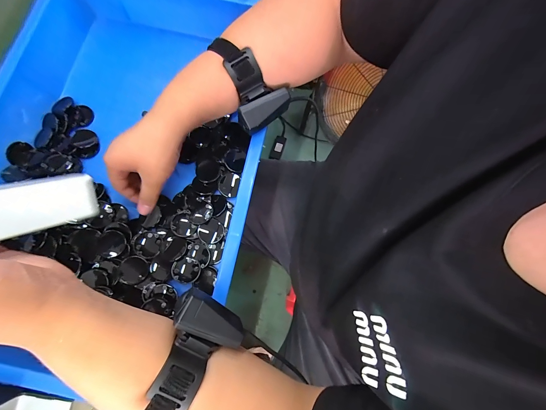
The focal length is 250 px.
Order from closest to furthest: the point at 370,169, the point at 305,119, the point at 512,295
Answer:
the point at 512,295 → the point at 370,169 → the point at 305,119

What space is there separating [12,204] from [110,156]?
0.408 feet

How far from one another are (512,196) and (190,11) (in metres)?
0.507

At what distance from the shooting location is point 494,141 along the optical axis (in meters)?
0.163

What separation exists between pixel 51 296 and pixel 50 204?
82mm

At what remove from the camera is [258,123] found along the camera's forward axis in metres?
0.312

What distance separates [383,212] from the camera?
0.776 feet

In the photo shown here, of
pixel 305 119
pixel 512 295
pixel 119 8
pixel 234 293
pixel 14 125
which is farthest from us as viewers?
pixel 305 119

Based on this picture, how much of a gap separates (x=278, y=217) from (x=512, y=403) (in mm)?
402

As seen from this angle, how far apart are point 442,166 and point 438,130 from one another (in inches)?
1.13

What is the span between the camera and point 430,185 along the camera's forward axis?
0.197 metres

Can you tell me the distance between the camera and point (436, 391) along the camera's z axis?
0.594ft

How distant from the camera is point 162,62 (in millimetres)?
463

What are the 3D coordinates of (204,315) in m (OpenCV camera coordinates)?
(-0.063, 0.101, 0.230)

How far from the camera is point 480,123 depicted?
17.0 cm

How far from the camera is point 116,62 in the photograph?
458 millimetres

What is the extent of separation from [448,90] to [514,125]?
0.049 metres

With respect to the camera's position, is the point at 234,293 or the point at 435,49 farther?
the point at 234,293

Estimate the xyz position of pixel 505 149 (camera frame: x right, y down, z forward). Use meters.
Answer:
(0.147, -0.035, 0.160)

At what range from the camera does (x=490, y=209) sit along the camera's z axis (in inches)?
6.51

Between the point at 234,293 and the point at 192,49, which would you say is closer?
the point at 192,49

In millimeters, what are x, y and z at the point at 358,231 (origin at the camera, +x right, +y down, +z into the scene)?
(89, 28, 262)

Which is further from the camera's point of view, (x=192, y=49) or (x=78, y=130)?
(x=192, y=49)
